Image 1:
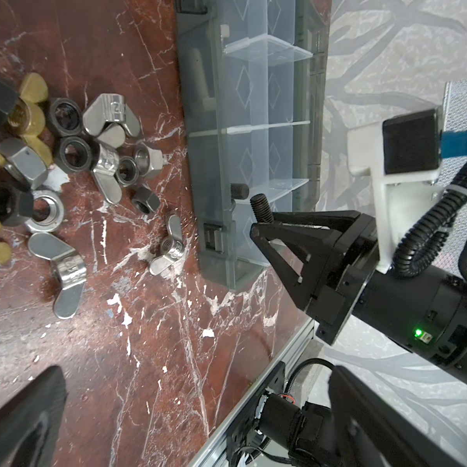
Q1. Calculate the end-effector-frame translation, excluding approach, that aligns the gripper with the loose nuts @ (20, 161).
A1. 9.1 centimeters left and 5.8 centimeters up.

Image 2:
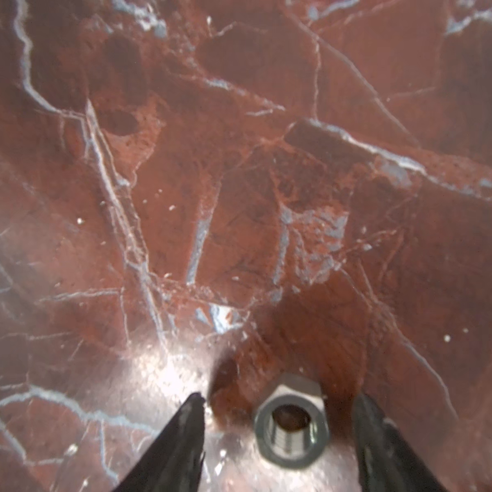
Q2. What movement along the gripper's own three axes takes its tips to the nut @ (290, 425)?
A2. Head 0.4 centimeters right, 1.0 centimeters down and 0.1 centimeters back.

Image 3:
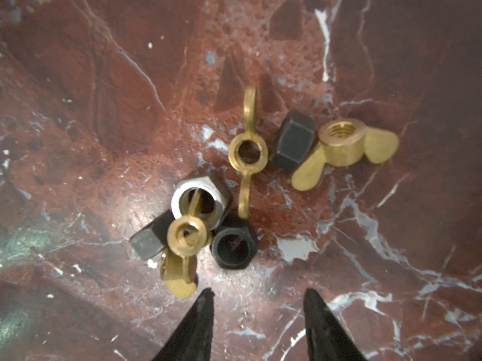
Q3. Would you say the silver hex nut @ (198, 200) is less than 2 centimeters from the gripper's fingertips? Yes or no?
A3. No

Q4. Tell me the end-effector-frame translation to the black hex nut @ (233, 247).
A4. The black hex nut @ (233, 247) is 1.3 centimeters left, 1.5 centimeters up and 1.4 centimeters forward.

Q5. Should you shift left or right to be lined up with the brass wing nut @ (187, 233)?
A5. My answer: left.

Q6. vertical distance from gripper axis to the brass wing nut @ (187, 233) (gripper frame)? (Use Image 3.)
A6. 3.1 centimeters up in the wrist view.

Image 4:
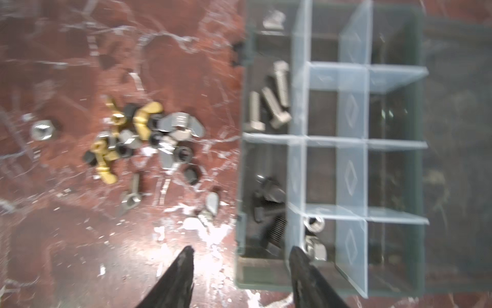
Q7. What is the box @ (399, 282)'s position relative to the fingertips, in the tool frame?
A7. The box @ (399, 282) is 17.8 centimeters right, 12.0 centimeters down and 5.3 centimeters forward.

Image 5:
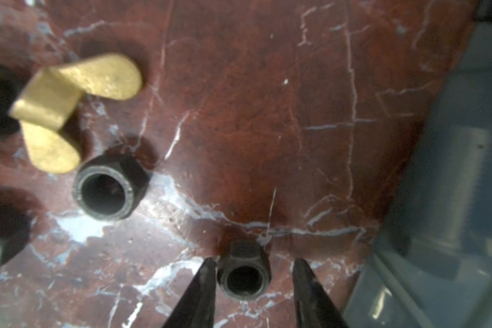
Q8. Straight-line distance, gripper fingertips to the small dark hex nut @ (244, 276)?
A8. The gap is 0.6 centimeters.

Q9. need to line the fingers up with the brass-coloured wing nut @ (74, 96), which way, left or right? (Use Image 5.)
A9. I'd say left.

